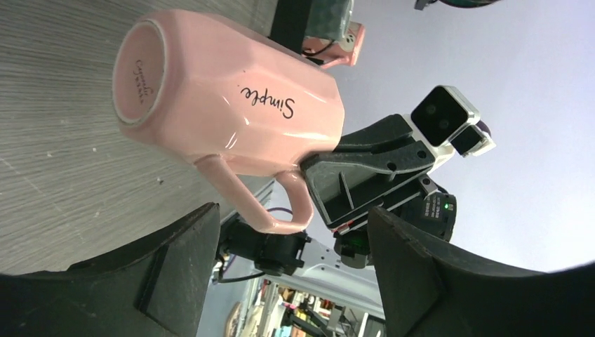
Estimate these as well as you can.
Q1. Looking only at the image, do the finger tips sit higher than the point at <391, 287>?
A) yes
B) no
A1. A)

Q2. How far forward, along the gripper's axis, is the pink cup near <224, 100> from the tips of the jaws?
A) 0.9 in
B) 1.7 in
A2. A)

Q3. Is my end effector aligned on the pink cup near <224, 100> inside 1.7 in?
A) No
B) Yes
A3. A)

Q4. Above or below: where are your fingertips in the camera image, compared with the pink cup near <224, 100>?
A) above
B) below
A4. B)

